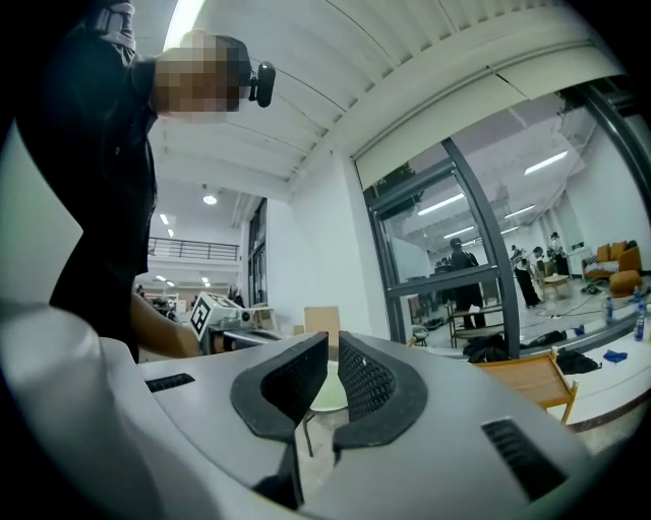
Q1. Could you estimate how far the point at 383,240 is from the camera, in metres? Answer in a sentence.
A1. The point at 383,240 sits about 1.40m away.

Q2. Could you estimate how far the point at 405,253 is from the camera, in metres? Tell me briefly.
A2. Maybe 1.25m.

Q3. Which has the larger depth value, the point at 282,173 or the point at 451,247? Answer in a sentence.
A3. The point at 282,173 sits farther back.

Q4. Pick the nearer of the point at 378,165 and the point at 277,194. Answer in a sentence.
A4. That would be the point at 378,165.

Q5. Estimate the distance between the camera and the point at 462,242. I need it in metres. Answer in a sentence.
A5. The camera is 0.90m from the point at 462,242.

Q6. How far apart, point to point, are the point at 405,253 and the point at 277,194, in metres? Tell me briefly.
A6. Looks like 2.00m.

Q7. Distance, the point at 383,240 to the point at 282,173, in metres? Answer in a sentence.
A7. My estimate is 1.84m.

